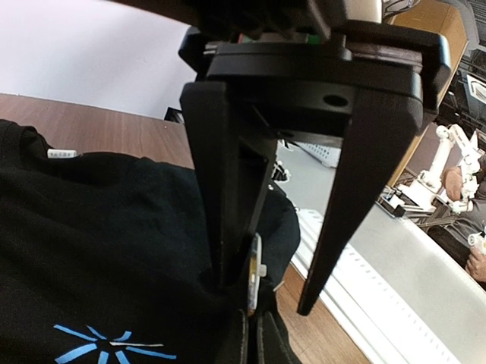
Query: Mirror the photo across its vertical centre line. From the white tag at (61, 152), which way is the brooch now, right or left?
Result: left
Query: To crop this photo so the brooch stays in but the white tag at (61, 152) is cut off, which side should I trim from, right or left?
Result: left
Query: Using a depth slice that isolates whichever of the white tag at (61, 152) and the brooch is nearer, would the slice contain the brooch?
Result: yes
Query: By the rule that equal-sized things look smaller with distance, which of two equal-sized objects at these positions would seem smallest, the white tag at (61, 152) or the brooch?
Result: the white tag
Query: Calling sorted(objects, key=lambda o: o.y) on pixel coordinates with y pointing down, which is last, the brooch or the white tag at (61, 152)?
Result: the brooch
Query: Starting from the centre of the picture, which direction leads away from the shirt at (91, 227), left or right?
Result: right
